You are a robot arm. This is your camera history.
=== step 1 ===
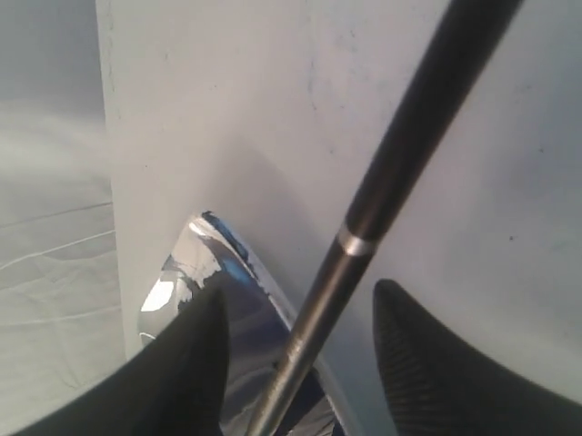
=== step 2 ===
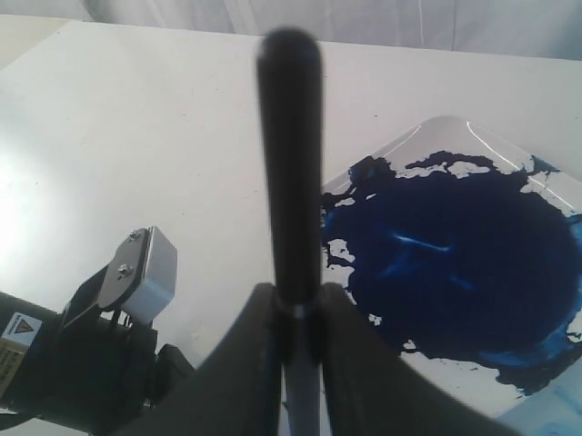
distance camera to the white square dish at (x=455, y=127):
45.7 cm
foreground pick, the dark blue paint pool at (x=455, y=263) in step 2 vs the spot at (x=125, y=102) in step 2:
the dark blue paint pool at (x=455, y=263) in step 2
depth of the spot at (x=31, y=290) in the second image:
48.2 cm
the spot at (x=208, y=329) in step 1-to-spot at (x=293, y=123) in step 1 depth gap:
8.0 cm
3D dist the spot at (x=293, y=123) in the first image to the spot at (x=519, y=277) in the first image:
9.8 cm
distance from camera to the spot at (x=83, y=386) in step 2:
25.8 cm
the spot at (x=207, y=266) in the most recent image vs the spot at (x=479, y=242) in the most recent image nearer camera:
the spot at (x=479, y=242) in the most recent image
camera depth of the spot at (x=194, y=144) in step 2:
58.7 cm
